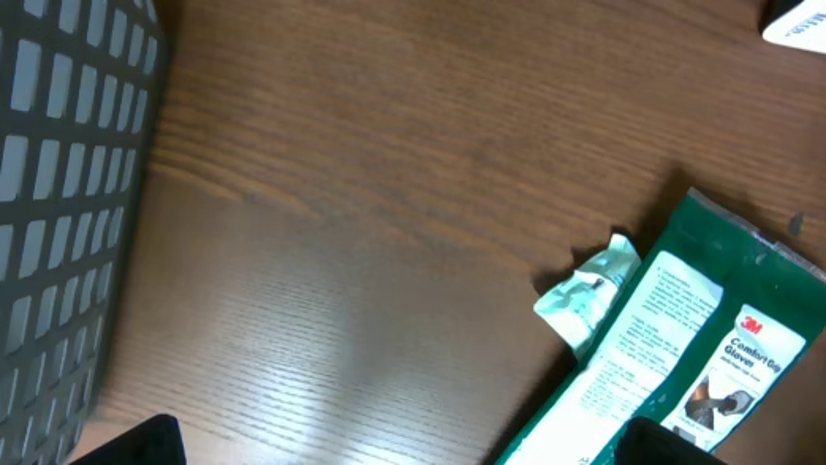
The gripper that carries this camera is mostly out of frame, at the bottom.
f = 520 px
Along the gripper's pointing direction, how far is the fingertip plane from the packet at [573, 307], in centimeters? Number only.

23.9

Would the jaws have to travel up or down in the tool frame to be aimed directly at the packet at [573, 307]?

down

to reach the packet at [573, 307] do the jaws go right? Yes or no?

Yes

